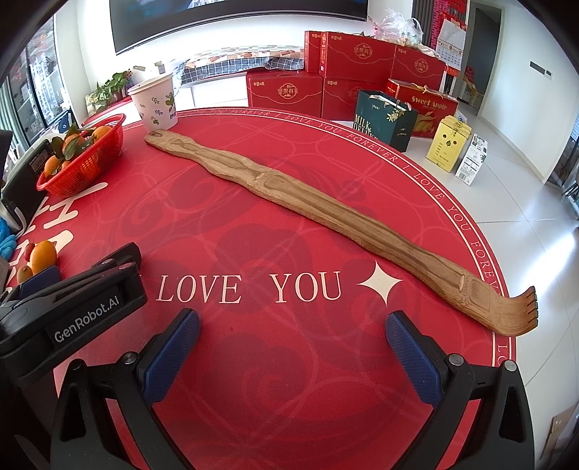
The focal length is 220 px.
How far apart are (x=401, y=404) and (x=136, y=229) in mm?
215

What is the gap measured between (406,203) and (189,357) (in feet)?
0.619

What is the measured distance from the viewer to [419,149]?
1.028m

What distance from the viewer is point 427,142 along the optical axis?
109.3cm

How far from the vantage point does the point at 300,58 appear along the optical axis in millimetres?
1010

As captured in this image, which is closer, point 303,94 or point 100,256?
point 100,256

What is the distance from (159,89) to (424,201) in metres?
0.339

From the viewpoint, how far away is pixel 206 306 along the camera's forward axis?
0.116 m

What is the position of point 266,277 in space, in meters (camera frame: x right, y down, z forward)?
(-0.015, 0.017, 0.127)

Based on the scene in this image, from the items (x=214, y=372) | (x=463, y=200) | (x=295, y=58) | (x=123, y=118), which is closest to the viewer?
(x=214, y=372)

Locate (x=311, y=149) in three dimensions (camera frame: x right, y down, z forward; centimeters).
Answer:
(2.0, -9.6, 20.6)

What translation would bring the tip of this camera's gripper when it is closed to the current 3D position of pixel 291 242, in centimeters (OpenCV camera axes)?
(-0.1, -4.0, 1.2)

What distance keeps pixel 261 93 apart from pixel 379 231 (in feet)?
3.926

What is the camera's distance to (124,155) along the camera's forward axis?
8.89 inches

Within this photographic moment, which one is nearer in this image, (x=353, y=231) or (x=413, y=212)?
(x=353, y=231)

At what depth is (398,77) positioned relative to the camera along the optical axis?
888 mm

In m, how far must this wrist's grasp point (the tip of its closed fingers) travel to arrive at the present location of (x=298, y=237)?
0.045

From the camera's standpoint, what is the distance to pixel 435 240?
0.143 m

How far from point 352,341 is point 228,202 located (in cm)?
12.8

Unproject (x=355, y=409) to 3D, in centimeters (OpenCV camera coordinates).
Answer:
(3.1, 7.9, 8.4)

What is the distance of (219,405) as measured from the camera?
8.5cm

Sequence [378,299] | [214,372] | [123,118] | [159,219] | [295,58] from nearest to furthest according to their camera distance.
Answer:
1. [214,372]
2. [378,299]
3. [159,219]
4. [123,118]
5. [295,58]

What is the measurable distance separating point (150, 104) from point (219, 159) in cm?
17.0

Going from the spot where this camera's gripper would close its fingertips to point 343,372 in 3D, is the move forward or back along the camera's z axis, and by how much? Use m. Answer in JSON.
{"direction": "back", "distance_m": 0.033}

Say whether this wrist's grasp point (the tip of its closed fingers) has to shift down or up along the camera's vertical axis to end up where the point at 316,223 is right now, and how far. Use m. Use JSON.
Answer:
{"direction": "up", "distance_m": 0.052}

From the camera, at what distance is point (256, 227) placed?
0.148 metres
